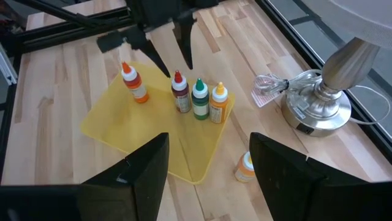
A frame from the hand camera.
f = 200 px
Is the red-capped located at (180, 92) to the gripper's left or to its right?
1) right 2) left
2) left
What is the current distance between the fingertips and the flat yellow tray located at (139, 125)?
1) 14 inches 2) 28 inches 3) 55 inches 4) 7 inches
1) 14 inches
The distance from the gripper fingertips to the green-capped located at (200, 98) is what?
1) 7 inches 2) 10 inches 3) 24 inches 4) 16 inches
2) 10 inches
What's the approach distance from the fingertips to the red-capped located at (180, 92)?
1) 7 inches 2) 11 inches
2) 11 inches
